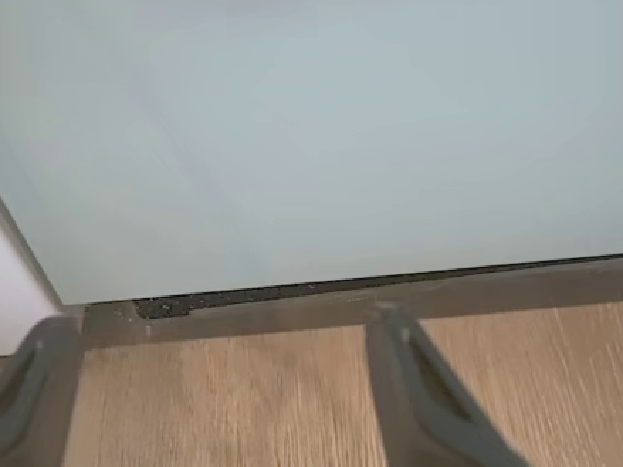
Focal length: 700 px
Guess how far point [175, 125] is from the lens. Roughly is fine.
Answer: 27 cm.
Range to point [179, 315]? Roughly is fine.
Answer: 45 cm.
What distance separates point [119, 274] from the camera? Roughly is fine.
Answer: 35 cm, roughly.
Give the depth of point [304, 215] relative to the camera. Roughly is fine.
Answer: 32 cm.
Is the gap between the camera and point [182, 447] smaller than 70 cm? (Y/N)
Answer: Y
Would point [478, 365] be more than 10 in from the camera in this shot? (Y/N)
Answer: Y
